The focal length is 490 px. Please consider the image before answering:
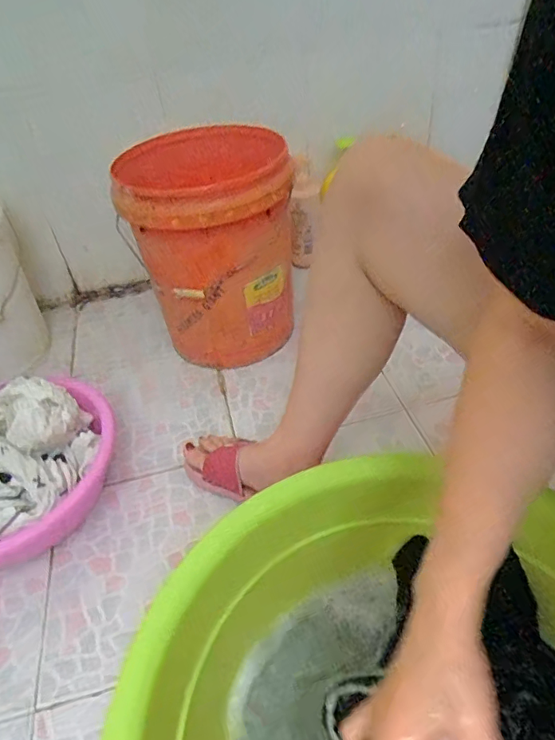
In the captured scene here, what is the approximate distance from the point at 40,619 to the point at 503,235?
68.2cm

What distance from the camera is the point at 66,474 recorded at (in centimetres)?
69.5

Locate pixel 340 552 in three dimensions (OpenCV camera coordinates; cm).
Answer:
(7.3, 21.0, 56.4)

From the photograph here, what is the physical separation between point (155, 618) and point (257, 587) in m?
0.129

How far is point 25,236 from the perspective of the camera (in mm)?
987

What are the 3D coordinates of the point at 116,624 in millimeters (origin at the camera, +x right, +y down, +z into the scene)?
(-206, 325, 624)

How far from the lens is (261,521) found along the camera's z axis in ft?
1.627

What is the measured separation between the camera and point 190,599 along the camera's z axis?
17.38 inches

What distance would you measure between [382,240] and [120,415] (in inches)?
23.67

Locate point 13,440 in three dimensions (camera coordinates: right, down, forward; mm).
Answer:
(-375, 100, 694)

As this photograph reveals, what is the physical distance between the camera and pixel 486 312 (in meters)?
0.393

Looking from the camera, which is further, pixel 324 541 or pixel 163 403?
pixel 163 403

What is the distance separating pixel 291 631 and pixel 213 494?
0.248 meters

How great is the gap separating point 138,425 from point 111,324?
0.328 metres

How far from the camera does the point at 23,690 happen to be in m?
0.570

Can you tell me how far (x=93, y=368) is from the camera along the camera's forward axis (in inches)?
39.45

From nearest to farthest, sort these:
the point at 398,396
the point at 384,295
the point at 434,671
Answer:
the point at 434,671 < the point at 384,295 < the point at 398,396

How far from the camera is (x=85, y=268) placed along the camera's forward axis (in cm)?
120.6

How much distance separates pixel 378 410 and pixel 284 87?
0.578 m

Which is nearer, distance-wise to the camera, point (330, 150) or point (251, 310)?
point (251, 310)

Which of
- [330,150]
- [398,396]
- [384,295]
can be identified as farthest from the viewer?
[330,150]

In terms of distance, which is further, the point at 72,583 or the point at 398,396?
the point at 398,396

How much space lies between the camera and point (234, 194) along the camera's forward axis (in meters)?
0.722
